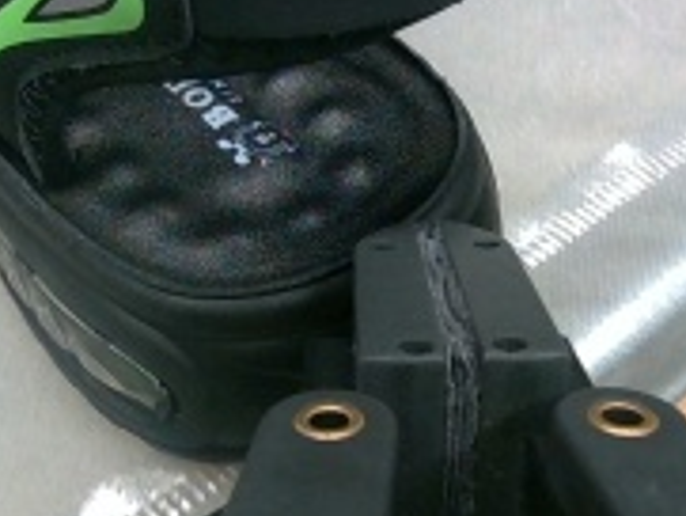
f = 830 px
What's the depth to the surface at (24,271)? Approximately 12.5 centimeters.
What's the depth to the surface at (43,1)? Approximately 11.0 centimeters.
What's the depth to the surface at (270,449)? Approximately 7.4 centimeters.
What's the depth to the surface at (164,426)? Approximately 10.4 centimeters.
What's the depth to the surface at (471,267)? Approximately 10.4 centimeters.
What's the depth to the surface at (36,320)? Approximately 12.9 centimeters.
